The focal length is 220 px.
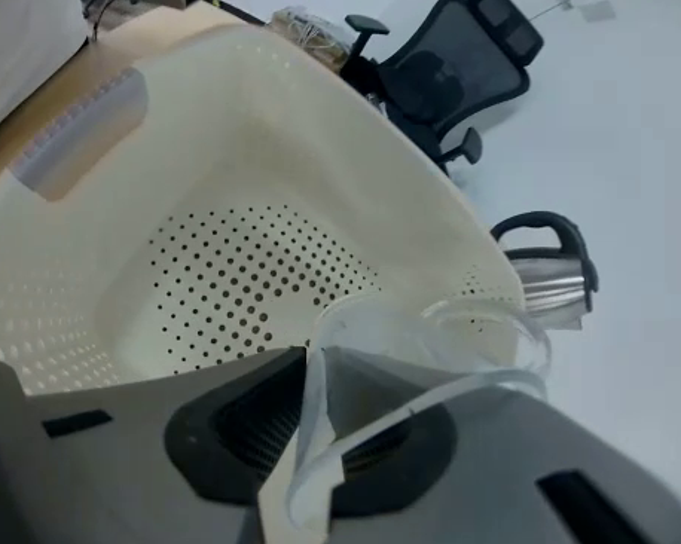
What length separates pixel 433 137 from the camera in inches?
33.76

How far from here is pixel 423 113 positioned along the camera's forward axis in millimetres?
786

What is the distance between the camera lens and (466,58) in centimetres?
61.5

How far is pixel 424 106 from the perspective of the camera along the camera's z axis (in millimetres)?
771

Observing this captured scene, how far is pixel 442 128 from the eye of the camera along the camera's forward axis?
32.63 inches

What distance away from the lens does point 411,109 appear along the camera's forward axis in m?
0.773

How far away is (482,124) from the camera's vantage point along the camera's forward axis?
780 mm

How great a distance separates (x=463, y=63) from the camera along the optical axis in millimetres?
631
